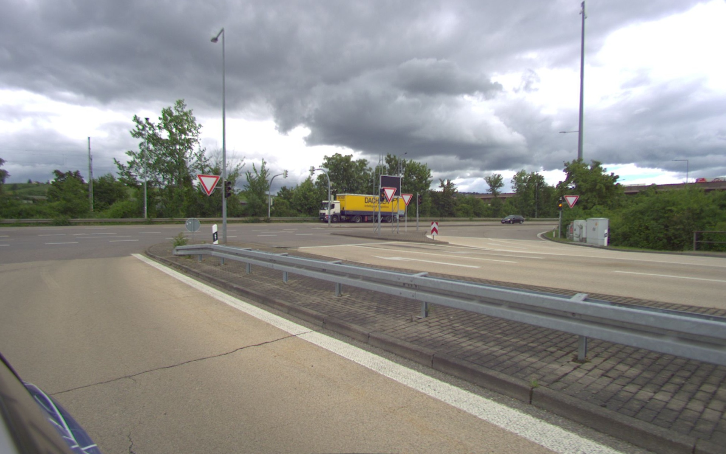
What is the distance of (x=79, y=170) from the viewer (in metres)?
53.7

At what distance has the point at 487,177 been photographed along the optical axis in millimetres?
79388

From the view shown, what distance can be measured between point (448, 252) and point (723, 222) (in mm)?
14874

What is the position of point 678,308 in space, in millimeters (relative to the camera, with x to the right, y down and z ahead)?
(4401, 1104, 5166)

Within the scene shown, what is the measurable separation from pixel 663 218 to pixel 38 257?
1235 inches

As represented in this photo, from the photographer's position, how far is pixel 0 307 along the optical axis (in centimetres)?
678

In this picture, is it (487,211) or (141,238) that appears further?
(487,211)

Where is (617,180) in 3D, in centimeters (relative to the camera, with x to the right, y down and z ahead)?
(2282, -388, 3312)

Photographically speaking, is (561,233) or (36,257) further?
(561,233)

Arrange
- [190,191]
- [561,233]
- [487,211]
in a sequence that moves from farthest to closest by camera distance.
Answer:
[487,211] > [190,191] > [561,233]

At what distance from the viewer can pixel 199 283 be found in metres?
9.08

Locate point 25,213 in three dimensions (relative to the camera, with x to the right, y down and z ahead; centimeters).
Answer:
(-3253, -112, 3697)

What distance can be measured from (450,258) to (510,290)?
688 centimetres

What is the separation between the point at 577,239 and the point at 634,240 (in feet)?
17.6

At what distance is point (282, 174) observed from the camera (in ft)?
159

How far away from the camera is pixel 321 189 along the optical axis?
56.4 meters

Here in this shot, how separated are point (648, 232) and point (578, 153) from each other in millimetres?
23066

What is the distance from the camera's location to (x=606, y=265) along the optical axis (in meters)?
11.1

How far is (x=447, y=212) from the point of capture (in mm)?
71888

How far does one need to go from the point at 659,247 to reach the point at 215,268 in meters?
24.7

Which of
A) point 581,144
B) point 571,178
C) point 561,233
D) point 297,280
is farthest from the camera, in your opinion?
point 581,144

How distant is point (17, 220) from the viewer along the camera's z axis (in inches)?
1410

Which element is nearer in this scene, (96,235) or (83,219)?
(96,235)
